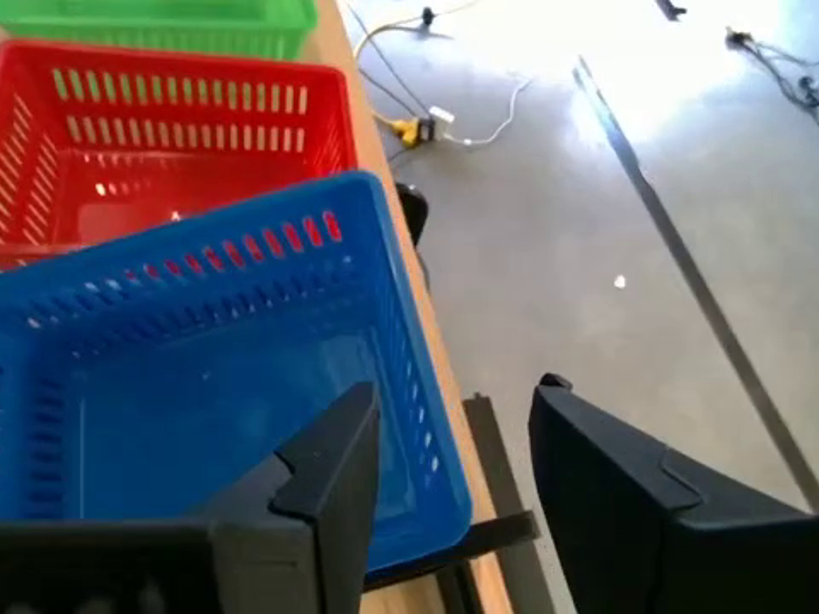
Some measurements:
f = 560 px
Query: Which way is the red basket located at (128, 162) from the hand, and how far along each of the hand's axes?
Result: 167 millimetres to the left, 24 millimetres up and 221 millimetres forward to reach the red basket located at (128, 162).
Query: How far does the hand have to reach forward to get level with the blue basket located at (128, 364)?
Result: Approximately 120 millimetres.
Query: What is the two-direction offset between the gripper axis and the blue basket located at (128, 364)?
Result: The alignment correction needed for the blue basket located at (128, 364) in the gripper's frame is 132 millimetres to the left and 51 millimetres down.
